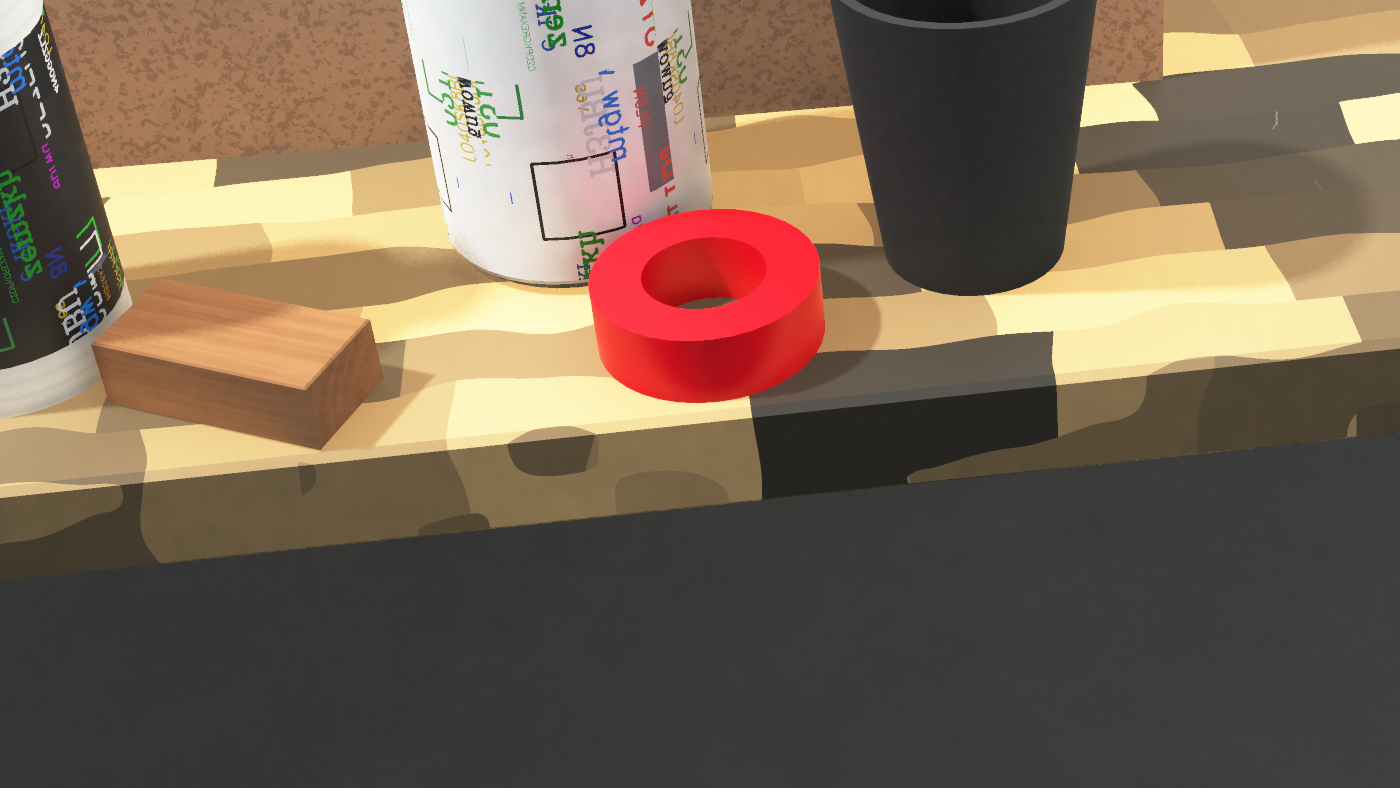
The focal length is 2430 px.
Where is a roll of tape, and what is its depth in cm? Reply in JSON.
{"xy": [710, 338], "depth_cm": 58.9}
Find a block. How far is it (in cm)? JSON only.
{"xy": [239, 362], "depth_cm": 60.0}
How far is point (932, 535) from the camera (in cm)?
152.3
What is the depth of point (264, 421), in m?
0.602
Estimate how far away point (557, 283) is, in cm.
64.1
